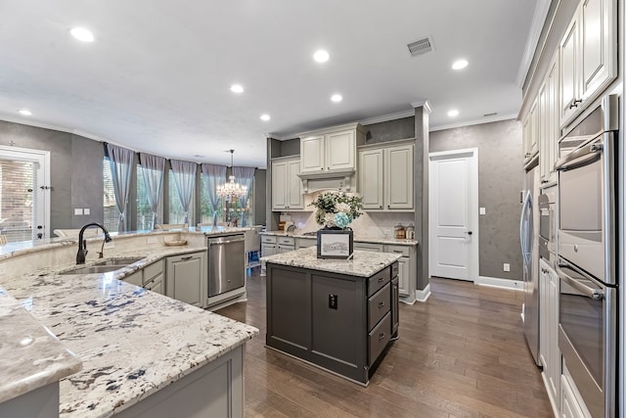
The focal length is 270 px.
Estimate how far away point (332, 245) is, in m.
2.521
